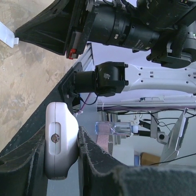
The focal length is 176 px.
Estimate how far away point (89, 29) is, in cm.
22.6
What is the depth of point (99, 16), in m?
0.230
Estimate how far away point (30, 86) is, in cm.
30.9
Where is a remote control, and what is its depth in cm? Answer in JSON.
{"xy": [61, 122], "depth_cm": 11.3}
